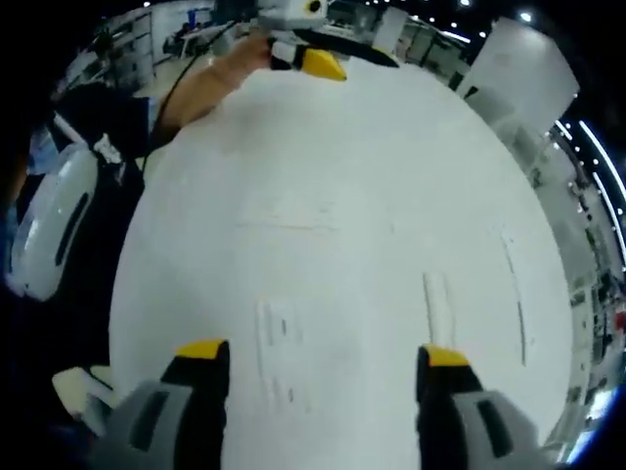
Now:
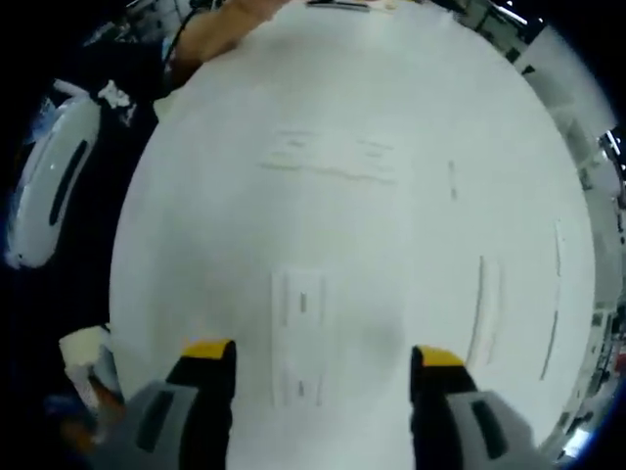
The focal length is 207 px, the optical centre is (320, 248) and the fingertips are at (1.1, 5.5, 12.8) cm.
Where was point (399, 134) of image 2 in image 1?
[347, 188]
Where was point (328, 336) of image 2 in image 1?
[306, 351]
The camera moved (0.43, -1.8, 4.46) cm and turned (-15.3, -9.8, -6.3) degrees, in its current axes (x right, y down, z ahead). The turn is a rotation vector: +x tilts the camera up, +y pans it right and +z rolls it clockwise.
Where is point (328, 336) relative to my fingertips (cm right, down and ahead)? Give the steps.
In image 1: (306, 351)
Lens distortion: too large to triangulate
Depth by eye ≈ 12.6 cm
Right of the camera ≈ 0.5 cm
Down from the camera ≈ 5.8 cm
Offset = (right, down, depth) − fingertips = (0.5, 5.8, 12.6) − (1.1, 5.5, 12.8) = (-0.6, 0.3, -0.2) cm
Is that point where the fingertips would close? yes
